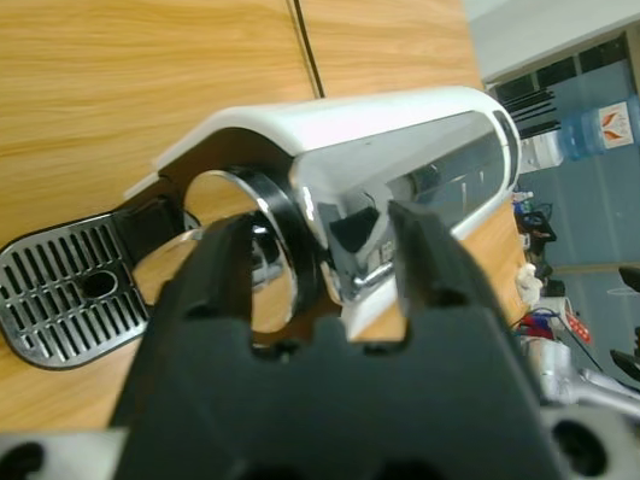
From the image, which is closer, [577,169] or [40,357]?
[40,357]

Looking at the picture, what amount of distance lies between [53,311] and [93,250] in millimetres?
42

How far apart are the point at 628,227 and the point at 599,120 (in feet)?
2.176

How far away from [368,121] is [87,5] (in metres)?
0.263

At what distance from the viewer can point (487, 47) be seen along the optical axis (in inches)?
84.08

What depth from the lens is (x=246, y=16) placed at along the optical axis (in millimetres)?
369

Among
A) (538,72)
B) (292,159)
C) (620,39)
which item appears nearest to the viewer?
(292,159)

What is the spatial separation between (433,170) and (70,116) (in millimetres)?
248

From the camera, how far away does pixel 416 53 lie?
631 mm

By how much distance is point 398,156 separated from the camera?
13.9 centimetres

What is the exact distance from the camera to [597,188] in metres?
2.037

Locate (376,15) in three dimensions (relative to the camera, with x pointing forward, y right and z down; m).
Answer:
(0.550, 0.086, -0.343)

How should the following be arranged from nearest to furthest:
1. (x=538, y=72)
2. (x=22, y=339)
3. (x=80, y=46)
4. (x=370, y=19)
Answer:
(x=22, y=339), (x=80, y=46), (x=370, y=19), (x=538, y=72)

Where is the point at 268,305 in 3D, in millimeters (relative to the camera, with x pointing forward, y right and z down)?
(129, -19, 24)

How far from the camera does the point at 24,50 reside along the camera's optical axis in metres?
0.232

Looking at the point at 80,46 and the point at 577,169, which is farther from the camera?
the point at 577,169

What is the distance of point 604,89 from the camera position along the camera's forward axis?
1934 mm

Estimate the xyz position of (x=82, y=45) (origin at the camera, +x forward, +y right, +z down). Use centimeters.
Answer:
(25.8, -17.3, -14.2)

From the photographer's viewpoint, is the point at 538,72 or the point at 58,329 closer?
the point at 58,329

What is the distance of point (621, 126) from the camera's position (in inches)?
67.84

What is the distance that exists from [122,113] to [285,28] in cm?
22.6

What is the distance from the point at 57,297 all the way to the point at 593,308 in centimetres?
272.0

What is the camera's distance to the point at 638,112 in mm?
1677
